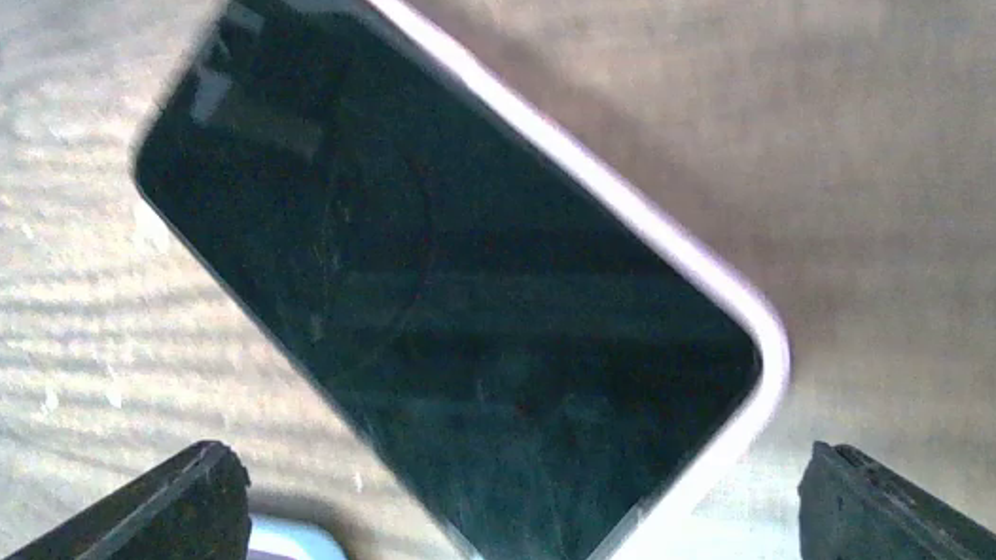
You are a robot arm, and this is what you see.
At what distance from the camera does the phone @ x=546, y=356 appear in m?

0.141 meters

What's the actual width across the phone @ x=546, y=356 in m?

0.078 meters

